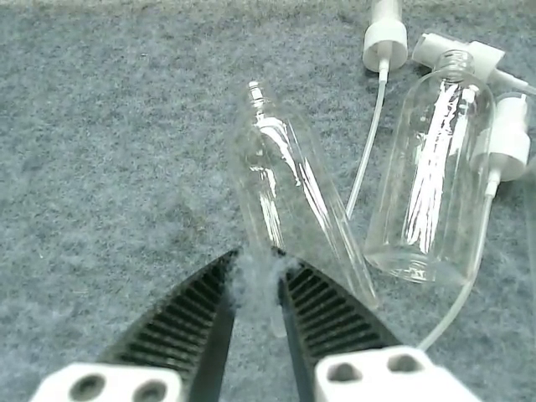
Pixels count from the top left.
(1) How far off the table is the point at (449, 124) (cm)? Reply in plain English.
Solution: The point at (449, 124) is 3.2 centimeters above the table.
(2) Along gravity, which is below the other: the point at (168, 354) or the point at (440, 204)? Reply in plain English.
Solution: The one that's lower is the point at (440, 204).
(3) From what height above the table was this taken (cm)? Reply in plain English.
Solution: The camera is 17.3 centimeters above the table.
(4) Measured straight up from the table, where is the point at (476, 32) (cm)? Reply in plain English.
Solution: Relative to the table, the height of the point at (476, 32) is 0.0 centimeters.
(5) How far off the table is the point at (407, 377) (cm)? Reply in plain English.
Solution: Relative to the table, the height of the point at (407, 377) is 9.0 centimeters.
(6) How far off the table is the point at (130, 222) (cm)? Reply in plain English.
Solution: Relative to the table, the height of the point at (130, 222) is 0.0 centimeters.
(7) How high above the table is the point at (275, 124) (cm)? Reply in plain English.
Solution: The point at (275, 124) is 3.0 centimeters above the table.
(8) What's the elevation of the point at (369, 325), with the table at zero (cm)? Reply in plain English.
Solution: Relative to the table, the height of the point at (369, 325) is 7.4 centimeters.
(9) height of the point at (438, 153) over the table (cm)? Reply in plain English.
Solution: The point at (438, 153) is 3.0 centimeters above the table.
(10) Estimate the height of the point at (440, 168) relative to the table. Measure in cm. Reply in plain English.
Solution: Relative to the table, the height of the point at (440, 168) is 2.9 centimeters.
